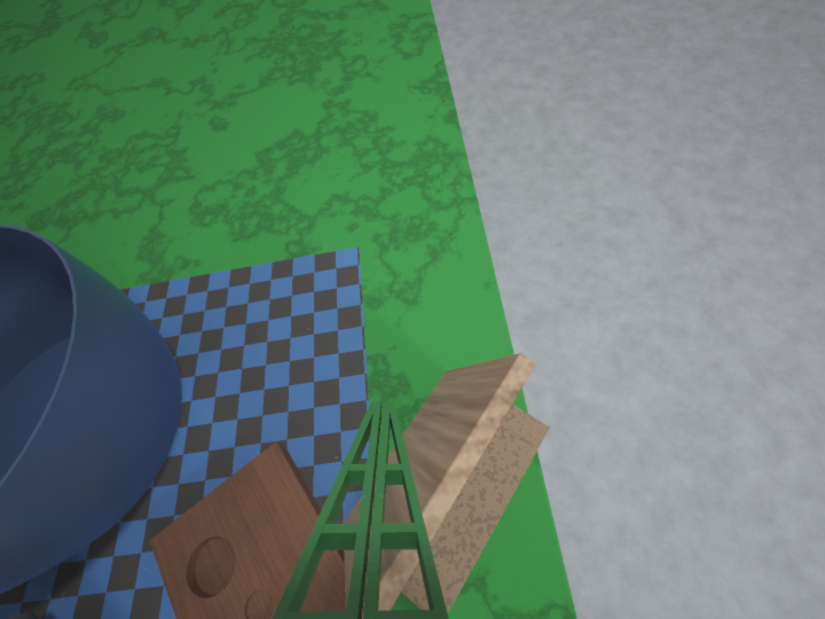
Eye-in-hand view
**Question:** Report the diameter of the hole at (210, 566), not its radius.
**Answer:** 3.2 centimeters

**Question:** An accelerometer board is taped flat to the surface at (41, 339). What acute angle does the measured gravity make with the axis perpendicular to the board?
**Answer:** 67°

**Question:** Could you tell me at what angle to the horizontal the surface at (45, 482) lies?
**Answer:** 88°

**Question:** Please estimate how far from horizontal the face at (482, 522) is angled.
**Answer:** 0°

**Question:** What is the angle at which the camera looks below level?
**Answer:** 63°

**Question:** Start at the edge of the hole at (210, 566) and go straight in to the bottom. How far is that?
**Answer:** 0.9 centimeters

